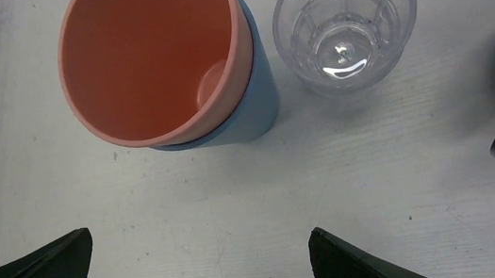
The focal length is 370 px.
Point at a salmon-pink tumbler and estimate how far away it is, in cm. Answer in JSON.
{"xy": [156, 49], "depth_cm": 22.0}
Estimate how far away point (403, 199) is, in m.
0.258
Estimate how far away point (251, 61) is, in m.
0.163
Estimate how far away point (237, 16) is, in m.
0.136
